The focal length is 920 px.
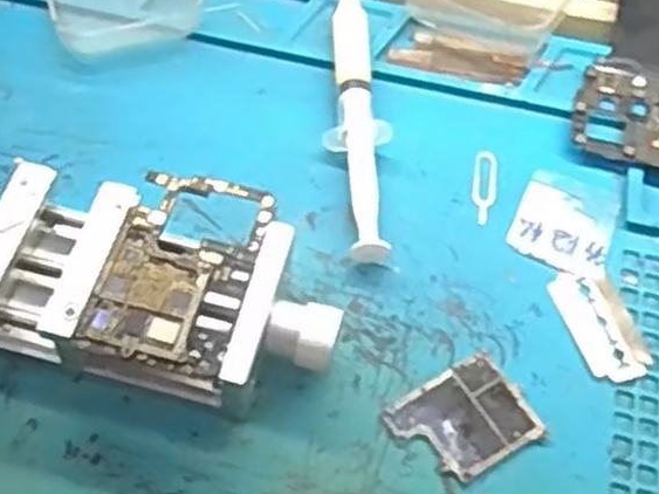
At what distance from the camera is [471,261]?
1.106 feet

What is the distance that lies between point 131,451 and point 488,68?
0.686 ft

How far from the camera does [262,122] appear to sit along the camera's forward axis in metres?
0.36

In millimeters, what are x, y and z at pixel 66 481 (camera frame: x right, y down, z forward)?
(-81, 72, 287)

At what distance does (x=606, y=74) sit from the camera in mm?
381

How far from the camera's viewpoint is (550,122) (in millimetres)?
367

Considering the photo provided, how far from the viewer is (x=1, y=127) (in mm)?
356

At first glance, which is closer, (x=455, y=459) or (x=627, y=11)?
(x=455, y=459)

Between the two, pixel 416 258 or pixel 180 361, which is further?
pixel 416 258

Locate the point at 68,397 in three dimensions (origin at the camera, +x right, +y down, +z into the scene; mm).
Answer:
(-84, 48, 298)

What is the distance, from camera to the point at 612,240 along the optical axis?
34.4 centimetres

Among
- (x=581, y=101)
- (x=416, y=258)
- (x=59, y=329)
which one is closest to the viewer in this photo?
(x=59, y=329)

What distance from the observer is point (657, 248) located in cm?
34.4

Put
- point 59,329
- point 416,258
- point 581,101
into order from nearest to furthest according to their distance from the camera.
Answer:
point 59,329 < point 416,258 < point 581,101

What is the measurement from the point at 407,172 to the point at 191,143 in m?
0.09

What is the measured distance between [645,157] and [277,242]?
0.15 m

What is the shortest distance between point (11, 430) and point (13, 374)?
1.9 cm

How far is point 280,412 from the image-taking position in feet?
0.99

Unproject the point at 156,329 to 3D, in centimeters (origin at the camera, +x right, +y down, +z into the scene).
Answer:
(-5.3, 2.5, 28.2)

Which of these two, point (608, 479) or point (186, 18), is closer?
point (608, 479)

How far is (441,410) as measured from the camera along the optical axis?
30.5cm

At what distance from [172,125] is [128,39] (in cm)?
4.5

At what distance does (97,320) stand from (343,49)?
6.11 inches
